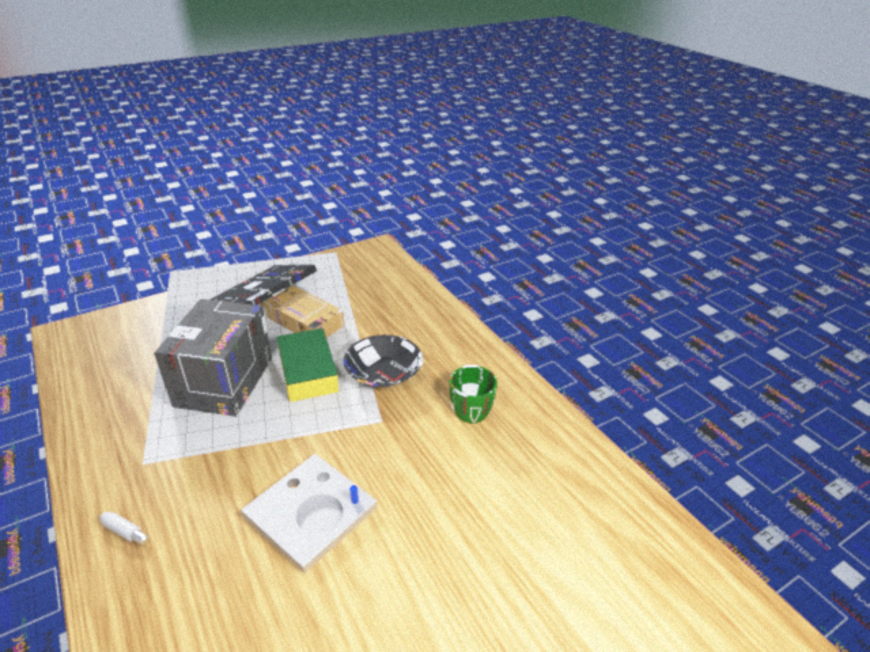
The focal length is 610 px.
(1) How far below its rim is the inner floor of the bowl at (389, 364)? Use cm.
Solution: Approximately 1.8 cm
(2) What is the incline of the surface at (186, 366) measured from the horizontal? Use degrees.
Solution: Approximately 90 deg
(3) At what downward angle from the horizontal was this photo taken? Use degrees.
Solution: Approximately 37 deg
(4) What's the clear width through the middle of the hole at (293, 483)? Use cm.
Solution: Approximately 1.3 cm
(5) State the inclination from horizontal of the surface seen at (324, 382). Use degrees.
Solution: Approximately 88 deg
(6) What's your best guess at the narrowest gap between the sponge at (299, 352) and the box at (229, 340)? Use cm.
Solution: Approximately 0.9 cm
